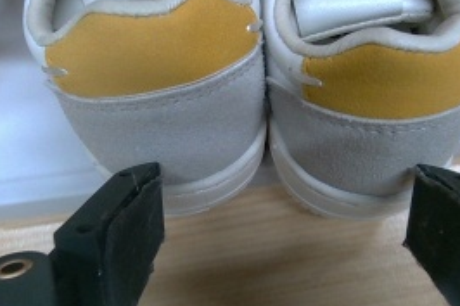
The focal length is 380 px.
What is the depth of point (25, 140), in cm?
14.4
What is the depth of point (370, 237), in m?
0.142
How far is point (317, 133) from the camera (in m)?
0.088
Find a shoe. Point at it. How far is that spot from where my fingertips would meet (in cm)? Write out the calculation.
Where the fingertips would meet: pixel (282, 191), depth ≈ 11.4 cm
Shoe: pixel (142, 26), depth ≈ 6.7 cm
Forward = object depth − fingertip depth = 6.7 − 11.4 = -4.7 cm
Right of the fingertips ≈ -2.9 cm
Down from the fingertips ≈ -3.2 cm
Distance = √(forward² + right² + down²) = √((-4.7)² + (-2.9)² + (-3.2)²) = 6.4 cm
